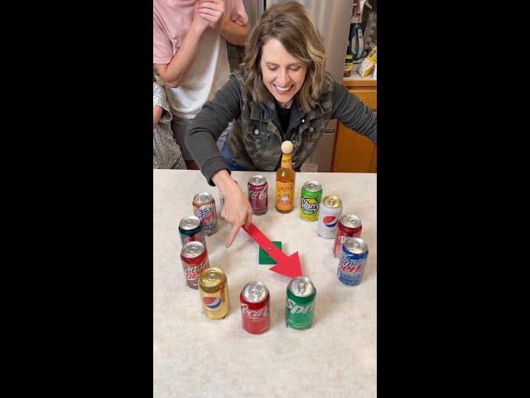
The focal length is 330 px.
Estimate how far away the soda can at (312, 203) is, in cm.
109.5
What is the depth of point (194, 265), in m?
0.882
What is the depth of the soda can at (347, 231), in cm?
95.4
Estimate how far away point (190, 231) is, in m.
0.953
